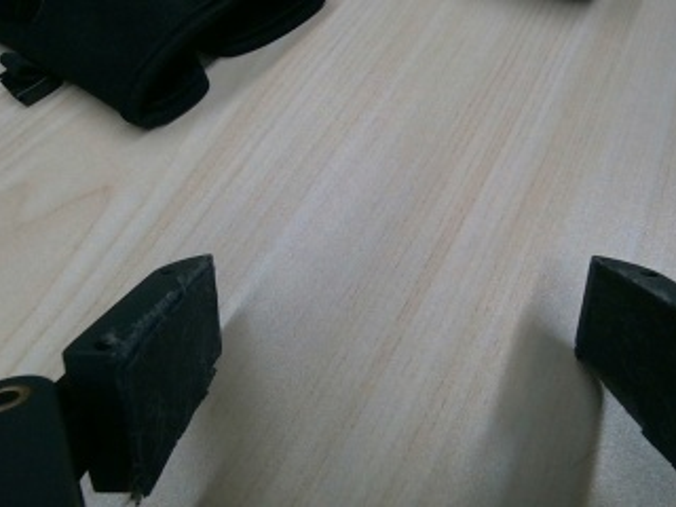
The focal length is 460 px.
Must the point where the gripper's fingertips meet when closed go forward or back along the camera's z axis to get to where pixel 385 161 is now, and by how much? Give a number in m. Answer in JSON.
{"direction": "forward", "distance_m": 0.019}

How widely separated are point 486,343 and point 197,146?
0.097 meters

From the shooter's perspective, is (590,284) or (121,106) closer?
(590,284)

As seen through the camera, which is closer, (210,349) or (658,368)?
(658,368)

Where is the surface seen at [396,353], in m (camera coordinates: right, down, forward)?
(0.014, 0.024, 0.107)

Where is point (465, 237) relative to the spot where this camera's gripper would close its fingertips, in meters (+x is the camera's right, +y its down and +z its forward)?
(0.019, -0.012, 0.007)

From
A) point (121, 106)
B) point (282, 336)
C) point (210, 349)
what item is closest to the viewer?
point (210, 349)

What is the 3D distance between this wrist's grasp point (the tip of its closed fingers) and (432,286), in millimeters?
9

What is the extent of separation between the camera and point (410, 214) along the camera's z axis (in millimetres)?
123

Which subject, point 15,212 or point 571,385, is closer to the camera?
point 571,385

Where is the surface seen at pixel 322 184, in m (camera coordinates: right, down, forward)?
(-0.004, -0.019, 0.129)

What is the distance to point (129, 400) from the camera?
6.3cm

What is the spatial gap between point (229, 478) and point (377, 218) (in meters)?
0.071

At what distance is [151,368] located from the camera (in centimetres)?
6.8

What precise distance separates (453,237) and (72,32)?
5.01 inches

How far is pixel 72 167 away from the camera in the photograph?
5.26 inches

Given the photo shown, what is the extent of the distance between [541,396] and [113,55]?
5.74 inches

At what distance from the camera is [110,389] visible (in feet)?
0.204

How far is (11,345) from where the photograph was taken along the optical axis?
11.1 cm

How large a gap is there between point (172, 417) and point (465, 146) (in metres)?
0.104

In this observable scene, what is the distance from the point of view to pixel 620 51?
14.9 centimetres

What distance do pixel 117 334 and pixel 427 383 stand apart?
0.067m

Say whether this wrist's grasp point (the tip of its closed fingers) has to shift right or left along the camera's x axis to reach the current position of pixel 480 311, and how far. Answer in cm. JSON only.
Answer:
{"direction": "right", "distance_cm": 2.0}

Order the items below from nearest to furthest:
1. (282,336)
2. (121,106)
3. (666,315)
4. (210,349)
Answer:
(666,315) → (210,349) → (282,336) → (121,106)

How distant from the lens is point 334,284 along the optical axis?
0.378ft

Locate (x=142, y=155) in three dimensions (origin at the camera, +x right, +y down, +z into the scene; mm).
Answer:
(-56, -28, 135)

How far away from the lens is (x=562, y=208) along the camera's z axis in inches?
4.84
